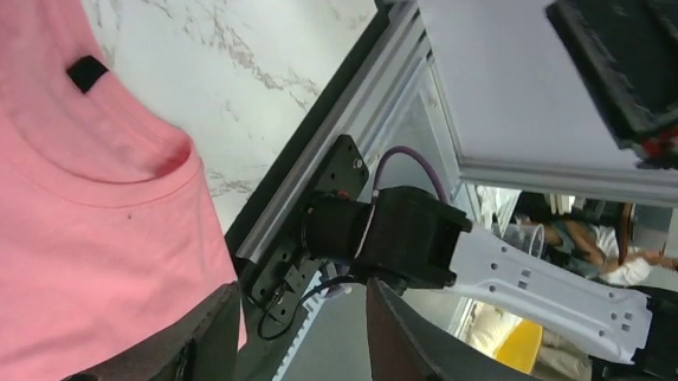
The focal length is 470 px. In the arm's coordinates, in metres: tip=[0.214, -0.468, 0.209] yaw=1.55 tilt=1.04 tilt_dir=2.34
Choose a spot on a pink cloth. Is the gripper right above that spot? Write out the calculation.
Pink cloth: at (71, 239)
Where the gripper would land: (49, 217)
Offset right in the picture ≈ 0.011 m
Offset up in the picture ≈ -0.016 m
Picture right, in the arm's axes = (cos(yaw), sin(yaw)) = (cos(1.55), sin(1.55)) = (0.021, 1.000)
Picture up, in the arm's axes = (-sin(yaw), cos(yaw)) = (-1.000, 0.021)
Move = offset right × picture right + offset up × picture up = 0.011 × (0.021, 1.000) + (-0.016) × (-1.000, 0.021) = (0.016, 0.011) m
Goal = tip + move = (0.214, -0.468) + (0.016, 0.011) = (0.230, -0.457) m
Distance to move = √(0.016² + 0.011²) = 0.019 m
Lined up (within 0.02 m)? 0.019 < 0.02, so yes
